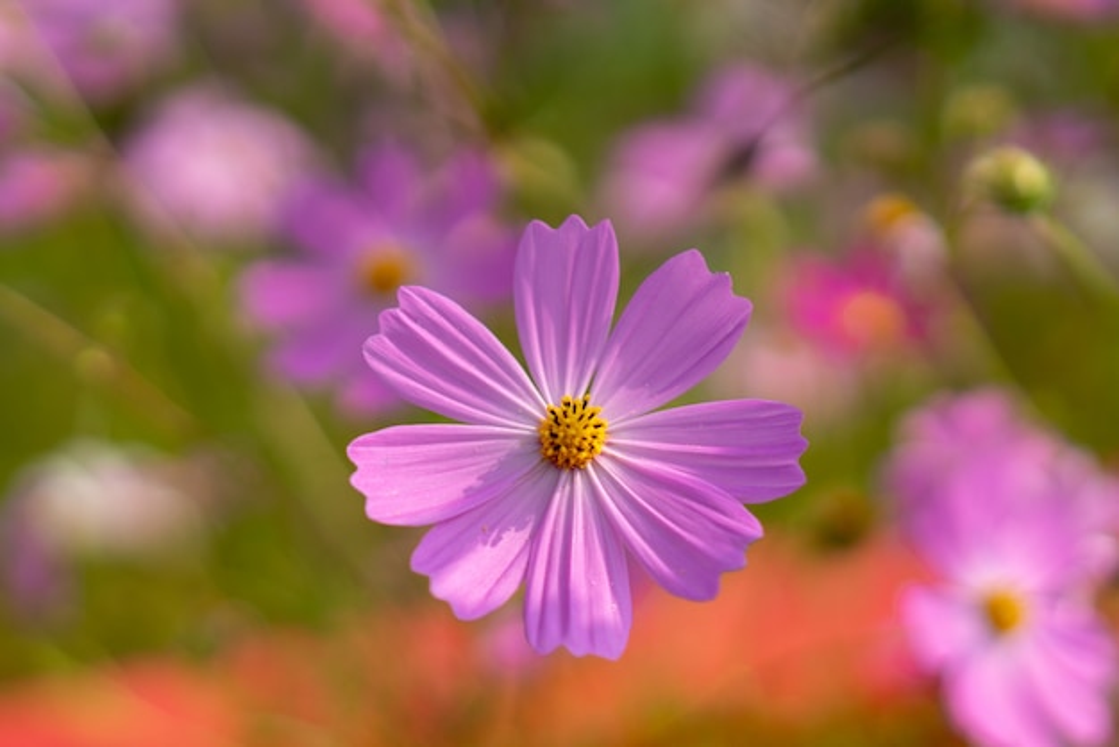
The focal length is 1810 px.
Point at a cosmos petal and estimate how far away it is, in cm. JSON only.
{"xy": [437, 469], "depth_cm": 27.5}
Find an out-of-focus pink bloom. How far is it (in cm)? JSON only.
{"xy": [378, 263], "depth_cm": 43.0}
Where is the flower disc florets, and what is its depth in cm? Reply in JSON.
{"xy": [572, 433], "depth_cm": 29.0}
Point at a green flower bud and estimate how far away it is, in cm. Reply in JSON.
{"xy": [1010, 179], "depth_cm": 32.6}
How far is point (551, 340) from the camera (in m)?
0.29
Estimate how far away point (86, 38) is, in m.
0.47
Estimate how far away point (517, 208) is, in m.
0.41
